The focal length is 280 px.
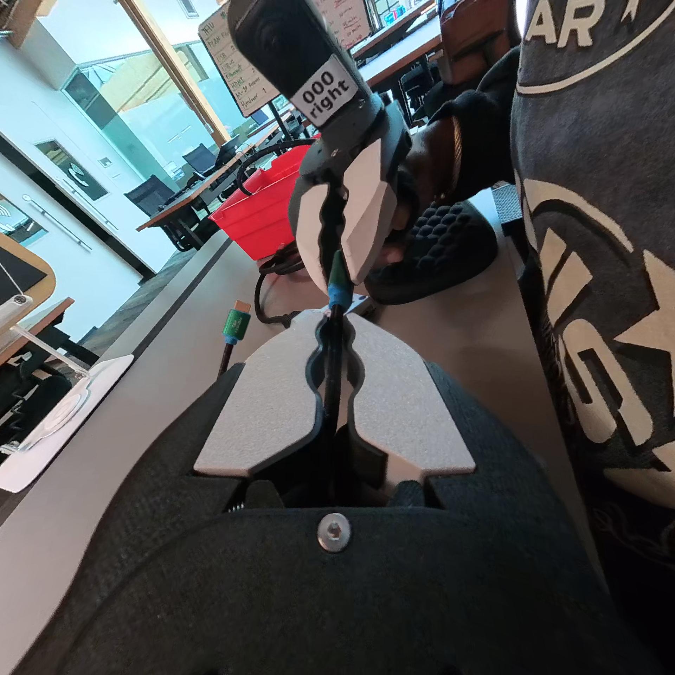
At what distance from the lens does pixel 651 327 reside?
9.7 centimetres

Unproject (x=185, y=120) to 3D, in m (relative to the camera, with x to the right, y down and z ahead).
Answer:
(-2.517, -3.607, 4.698)

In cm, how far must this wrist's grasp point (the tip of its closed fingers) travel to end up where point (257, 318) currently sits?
25.7

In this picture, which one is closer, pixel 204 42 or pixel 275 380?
pixel 275 380

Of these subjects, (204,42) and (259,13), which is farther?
(204,42)

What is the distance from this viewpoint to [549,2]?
123 mm

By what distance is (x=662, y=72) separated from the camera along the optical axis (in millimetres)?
84

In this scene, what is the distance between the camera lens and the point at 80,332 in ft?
12.627

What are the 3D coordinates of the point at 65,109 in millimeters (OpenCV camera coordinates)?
(-3958, -3328, 4127)

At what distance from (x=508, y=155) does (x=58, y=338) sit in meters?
1.935

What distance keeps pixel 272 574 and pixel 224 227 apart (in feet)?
1.707

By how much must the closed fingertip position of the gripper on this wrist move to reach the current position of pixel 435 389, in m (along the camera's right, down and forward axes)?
(0.030, 0.025, -0.059)

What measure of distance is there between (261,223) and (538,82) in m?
0.396

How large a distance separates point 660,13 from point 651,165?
0.136 ft

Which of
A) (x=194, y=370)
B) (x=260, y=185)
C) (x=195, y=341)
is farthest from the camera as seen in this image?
(x=260, y=185)

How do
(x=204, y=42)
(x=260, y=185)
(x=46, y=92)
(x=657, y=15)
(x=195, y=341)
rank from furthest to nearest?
(x=46, y=92)
(x=204, y=42)
(x=260, y=185)
(x=195, y=341)
(x=657, y=15)

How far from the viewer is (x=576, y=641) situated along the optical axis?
0.038 meters

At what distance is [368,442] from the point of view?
0.069m

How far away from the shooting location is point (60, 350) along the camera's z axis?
3.683 meters

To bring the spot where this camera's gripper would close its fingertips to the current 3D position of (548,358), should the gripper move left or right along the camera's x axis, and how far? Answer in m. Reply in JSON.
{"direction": "right", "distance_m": 0.128}

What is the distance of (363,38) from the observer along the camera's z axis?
44.93 inches

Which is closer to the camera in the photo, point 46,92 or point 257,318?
point 257,318

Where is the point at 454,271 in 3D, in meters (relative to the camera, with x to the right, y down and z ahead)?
(0.098, -0.055, 0.239)

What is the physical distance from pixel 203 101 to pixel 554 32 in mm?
5160

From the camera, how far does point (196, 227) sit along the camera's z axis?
282.1cm

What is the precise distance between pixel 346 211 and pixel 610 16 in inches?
4.50

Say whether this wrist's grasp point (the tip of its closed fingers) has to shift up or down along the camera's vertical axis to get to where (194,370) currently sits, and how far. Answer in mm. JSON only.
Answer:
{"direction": "down", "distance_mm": 52}
